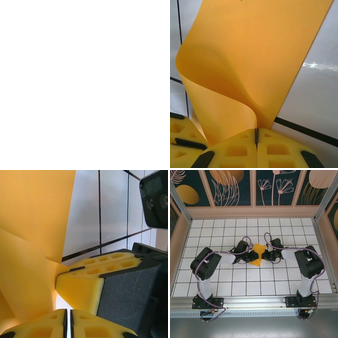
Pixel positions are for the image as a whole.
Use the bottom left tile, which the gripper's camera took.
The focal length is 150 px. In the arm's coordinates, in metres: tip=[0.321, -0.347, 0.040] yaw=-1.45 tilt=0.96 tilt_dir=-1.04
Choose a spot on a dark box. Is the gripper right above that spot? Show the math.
Dark box: at (159, 200)
Spot straight below the gripper: (43, 306)
Error right in the picture ≈ 0.064 m
Error up in the picture ≈ 0.076 m
Picture right, in the arm's axes = (cos(yaw), sin(yaw)) = (cos(-1.45), sin(-1.45)) = (0.121, -0.993)
Picture up, in the arm's axes = (-sin(yaw), cos(yaw)) = (0.993, 0.121)
Move = error right × picture right + error up × picture up = 0.064 × (0.121, -0.993) + 0.076 × (0.993, 0.121) = (0.083, -0.054) m
Target = tip + move = (0.321, -0.347) + (0.083, -0.054) = (0.404, -0.401) m
Length of the move = √(0.083² + (-0.054)²) = 0.099 m
Lined up (within 0.02 m)? 0.099 ≥ 0.02, so no
